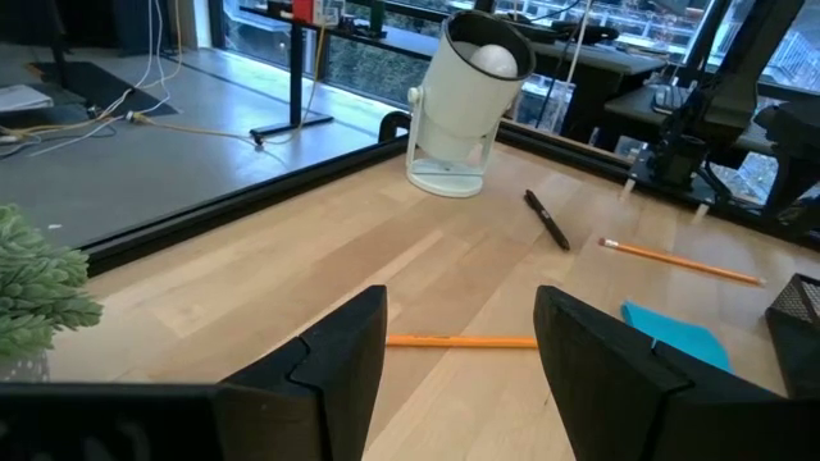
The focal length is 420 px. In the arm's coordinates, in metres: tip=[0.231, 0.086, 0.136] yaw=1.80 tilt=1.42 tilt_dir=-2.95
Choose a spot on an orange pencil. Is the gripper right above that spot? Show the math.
Orange pencil: pixel (397, 339)
Spot straight below the gripper: below the picture
Gap right in the picture ~ 0.007 m
Gap up in the picture ~ 0.139 m
Picture right, in the arm's axes = (cos(yaw), sin(yaw)) = (cos(1.80), sin(1.80)) = (-0.227, 0.974)
Picture up, in the arm's axes = (-sin(yaw), cos(yaw)) = (-0.974, -0.227)
Move = gap right * picture right + gap up * picture up = 0.007 * (-0.227, 0.974) + 0.139 * (-0.974, -0.227) = (-0.137, -0.025) m
Target = tip + move = (0.231, 0.086) + (-0.137, -0.025) = (0.094, 0.061) m
Length of the move = sqrt((-0.137)**2 + (-0.025)**2) = 0.139 m
Lined up (within 0.02 m)? 0.139 >= 0.02, so no
